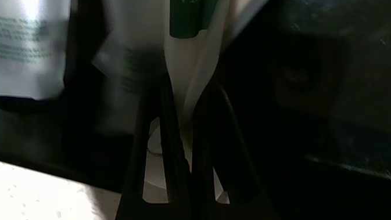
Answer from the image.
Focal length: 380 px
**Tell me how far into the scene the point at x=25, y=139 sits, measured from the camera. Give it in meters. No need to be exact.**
0.14 m.

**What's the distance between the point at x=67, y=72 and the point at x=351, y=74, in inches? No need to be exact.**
4 in.

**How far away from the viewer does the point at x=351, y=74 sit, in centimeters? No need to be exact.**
15 cm.

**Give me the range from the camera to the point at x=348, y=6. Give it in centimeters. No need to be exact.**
14 cm.

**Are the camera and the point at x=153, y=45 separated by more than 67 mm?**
Yes.

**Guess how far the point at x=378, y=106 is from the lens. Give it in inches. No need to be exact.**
6 in.

